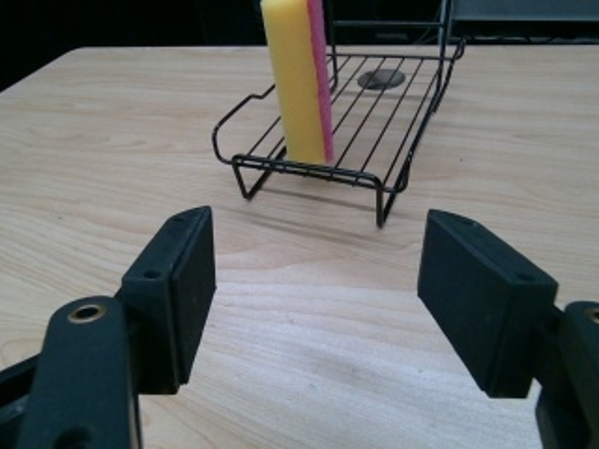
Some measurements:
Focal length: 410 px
How far back from the lens is the spot at [156, 116]? Answer in a sentence.
Answer: Relative to the camera, the spot at [156, 116] sits at a depth of 450 millimetres.
Q: distance between the small dark disc at [380, 79] and the sponge at [296, 79]? Answer in a sentence.
Answer: The small dark disc at [380, 79] and the sponge at [296, 79] are 223 millimetres apart.
Please report the distance between the lens and the spot at [165, 171]. Answer in a sentence.
Answer: The range from the camera to the spot at [165, 171] is 369 millimetres.
How far off is the small dark disc at [380, 79] from whoever took this picture? Answer in a sentence.
Answer: In this image, the depth of the small dark disc at [380, 79] is roughly 431 millimetres.
The spot at [240, 98] or the sponge at [296, 79], which one's closer? Answer in a sentence.
Answer: Looking at the sponge at [296, 79] and the spot at [240, 98], the camera sits closer to the sponge at [296, 79].
